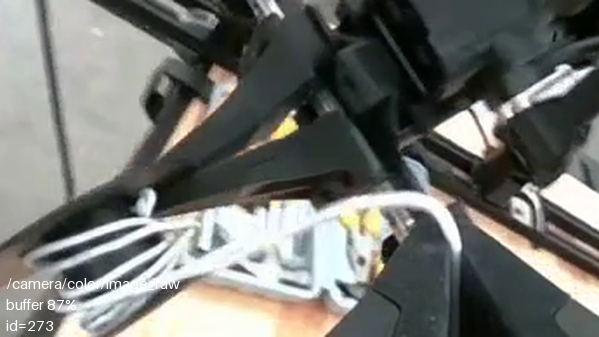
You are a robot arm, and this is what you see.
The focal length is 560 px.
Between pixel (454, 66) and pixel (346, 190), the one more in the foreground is pixel (454, 66).
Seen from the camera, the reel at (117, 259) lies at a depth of 17.6 cm.
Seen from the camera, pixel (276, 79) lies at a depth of 19.7 cm.
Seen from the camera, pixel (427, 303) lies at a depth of 7.0 cm.
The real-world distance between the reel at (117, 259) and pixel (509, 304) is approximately 13.3 cm.
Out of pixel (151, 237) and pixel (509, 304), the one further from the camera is pixel (151, 237).
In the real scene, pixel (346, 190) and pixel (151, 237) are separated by 6.8 cm, point to point.
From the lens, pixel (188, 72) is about 57.1 cm away.
